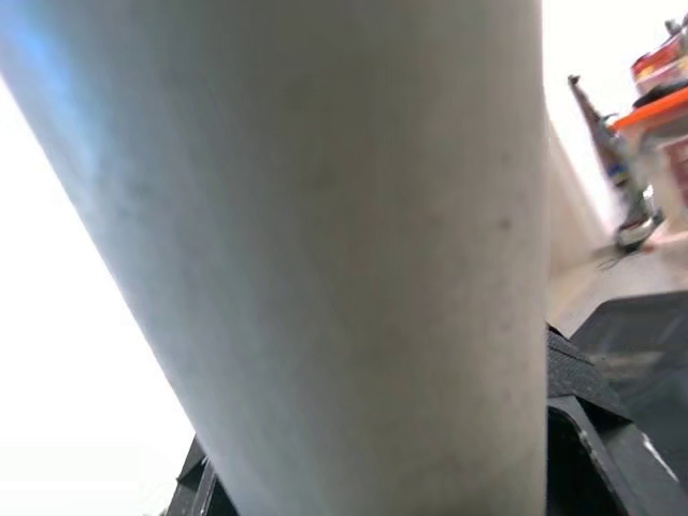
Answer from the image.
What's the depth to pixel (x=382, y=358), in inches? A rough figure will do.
~2 inches
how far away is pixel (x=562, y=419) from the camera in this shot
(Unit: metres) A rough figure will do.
~0.06 metres
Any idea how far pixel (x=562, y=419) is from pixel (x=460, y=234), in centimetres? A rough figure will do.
~4 centimetres
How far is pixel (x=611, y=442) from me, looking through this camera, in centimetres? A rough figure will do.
~6 centimetres
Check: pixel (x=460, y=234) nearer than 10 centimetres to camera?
yes
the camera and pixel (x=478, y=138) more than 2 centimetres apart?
yes
